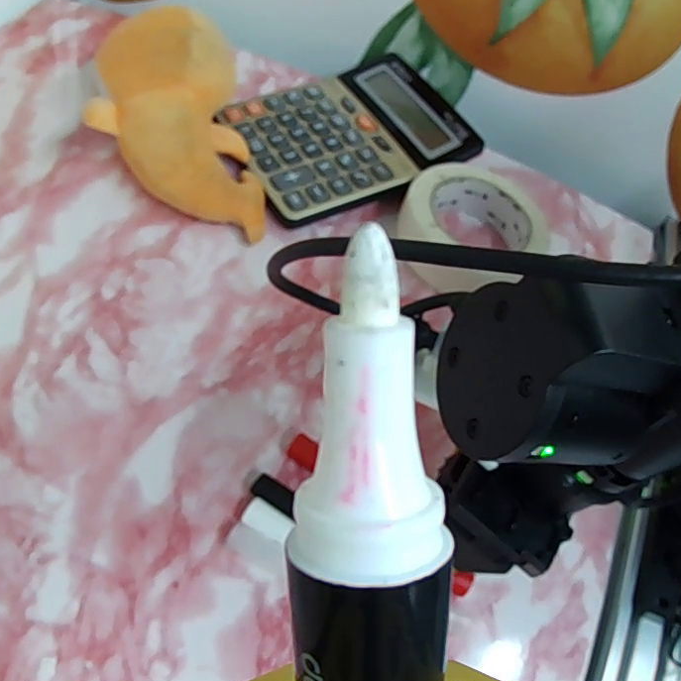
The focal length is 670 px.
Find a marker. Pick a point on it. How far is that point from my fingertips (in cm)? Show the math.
Where the fingertips would meet: at (335, 665), depth ≈ 9.2 cm
Marker: at (368, 543), depth ≈ 5.2 cm
Ahead = object depth - fingertip depth = 5.2 - 9.2 = -4.0 cm
Right of the fingertips ≈ 0.5 cm
Down from the fingertips ≈ -3.1 cm
Straight-line distance = √(ahead² + right² + down²) = √((-4.0)² + 0.5² + (-3.1)²) = 5.1 cm
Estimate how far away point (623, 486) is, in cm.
26.1
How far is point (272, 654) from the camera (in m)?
0.327
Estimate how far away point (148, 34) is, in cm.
44.8
